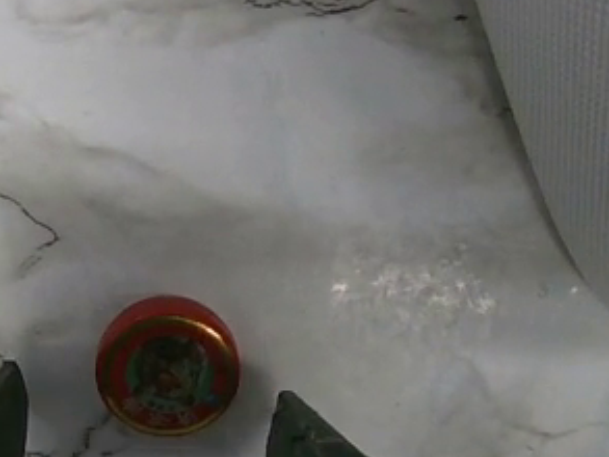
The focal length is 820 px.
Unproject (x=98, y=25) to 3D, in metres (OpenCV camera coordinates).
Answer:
(-0.033, -0.032, 0.130)

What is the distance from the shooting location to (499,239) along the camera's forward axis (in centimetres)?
15.0

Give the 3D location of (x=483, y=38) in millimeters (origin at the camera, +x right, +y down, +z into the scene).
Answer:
(28, -30, 140)

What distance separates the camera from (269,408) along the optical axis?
0.154 meters

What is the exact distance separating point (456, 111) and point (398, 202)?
0.057 ft

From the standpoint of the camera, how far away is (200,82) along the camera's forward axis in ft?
0.443

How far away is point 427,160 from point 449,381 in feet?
0.140

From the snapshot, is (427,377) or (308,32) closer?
(308,32)

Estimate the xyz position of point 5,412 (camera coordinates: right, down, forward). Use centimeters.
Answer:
(-4.9, 3.0, 12.7)

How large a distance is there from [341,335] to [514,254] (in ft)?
0.109

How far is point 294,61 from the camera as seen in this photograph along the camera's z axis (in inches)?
5.37

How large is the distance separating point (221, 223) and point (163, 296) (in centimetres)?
1.7

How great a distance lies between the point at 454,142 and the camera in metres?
0.144

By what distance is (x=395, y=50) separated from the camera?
0.138m

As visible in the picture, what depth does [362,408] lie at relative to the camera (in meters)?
0.156

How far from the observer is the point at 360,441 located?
15.9cm

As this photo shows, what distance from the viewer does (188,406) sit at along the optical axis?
14.3 cm

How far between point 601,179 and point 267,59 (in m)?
0.053

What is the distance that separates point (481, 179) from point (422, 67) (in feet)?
0.072
